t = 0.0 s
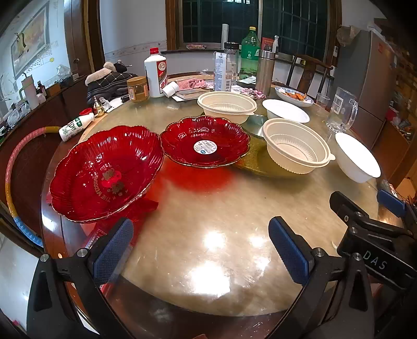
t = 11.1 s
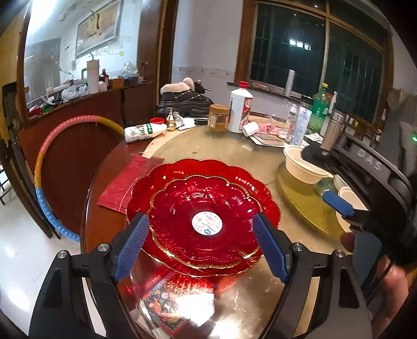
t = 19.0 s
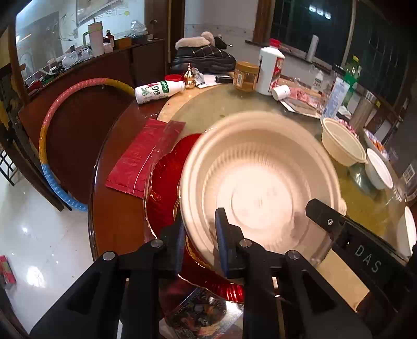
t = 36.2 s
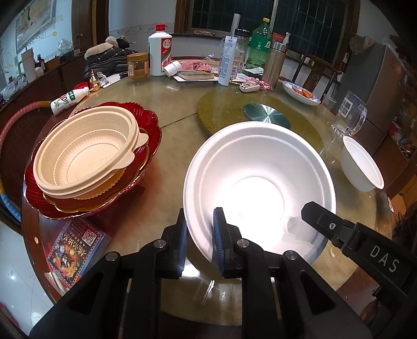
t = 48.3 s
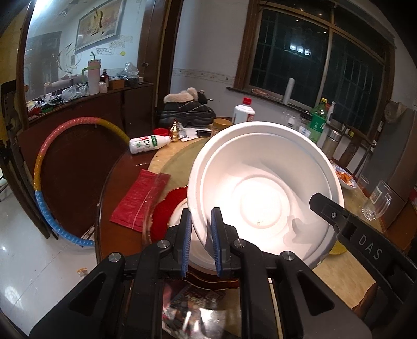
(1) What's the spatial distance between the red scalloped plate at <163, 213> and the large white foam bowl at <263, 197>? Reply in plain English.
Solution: Close to 15 centimetres.
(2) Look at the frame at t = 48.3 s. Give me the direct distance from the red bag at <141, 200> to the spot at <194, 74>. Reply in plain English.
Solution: Close to 180 centimetres.
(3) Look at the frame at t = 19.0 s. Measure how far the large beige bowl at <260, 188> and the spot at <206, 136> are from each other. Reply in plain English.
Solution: It comes to 8 centimetres.
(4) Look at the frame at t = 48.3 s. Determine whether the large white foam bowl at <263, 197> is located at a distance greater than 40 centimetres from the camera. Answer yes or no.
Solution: no
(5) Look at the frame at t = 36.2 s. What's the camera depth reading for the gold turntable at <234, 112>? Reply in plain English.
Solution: Roughly 34 centimetres.
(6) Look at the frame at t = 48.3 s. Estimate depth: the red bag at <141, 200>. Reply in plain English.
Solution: 34 centimetres from the camera.
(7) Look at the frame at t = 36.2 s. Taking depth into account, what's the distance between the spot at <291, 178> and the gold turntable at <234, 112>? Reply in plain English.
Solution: It's about 24 centimetres.
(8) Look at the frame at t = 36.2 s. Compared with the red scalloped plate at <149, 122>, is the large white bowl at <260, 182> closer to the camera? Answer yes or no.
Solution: yes
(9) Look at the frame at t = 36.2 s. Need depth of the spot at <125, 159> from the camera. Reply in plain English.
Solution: Close to 14 centimetres.
